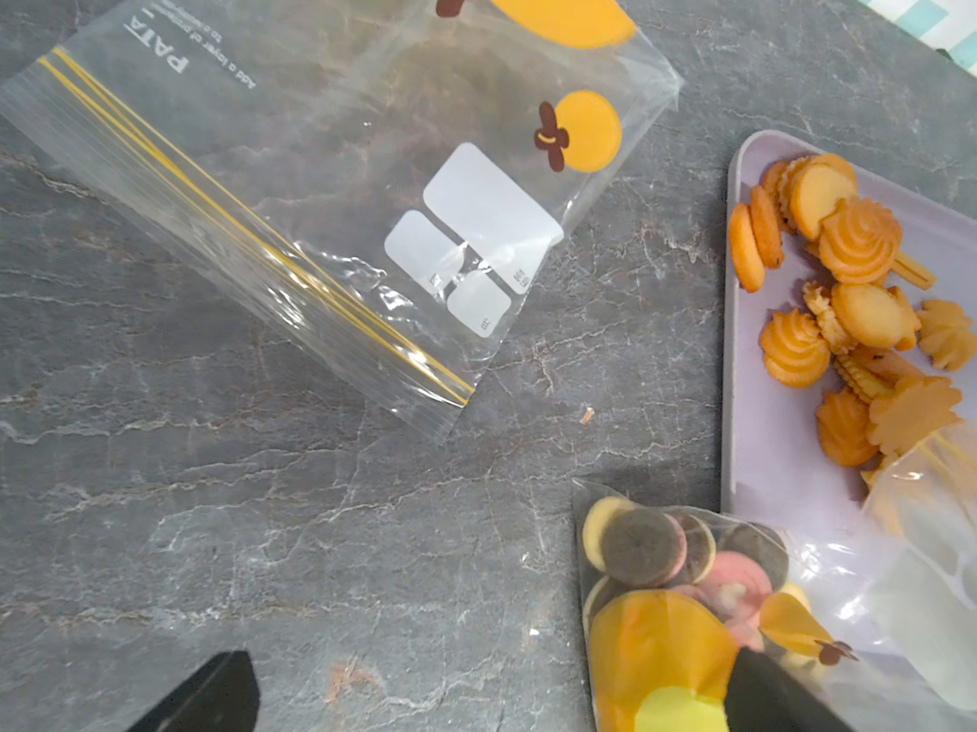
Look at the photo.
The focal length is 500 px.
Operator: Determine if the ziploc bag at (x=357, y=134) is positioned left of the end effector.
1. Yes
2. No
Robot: 1
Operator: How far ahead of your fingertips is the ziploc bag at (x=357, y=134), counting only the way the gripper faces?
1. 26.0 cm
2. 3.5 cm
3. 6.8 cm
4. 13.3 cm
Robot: 4
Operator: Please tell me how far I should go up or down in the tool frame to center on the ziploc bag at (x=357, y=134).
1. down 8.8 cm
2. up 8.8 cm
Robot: 2
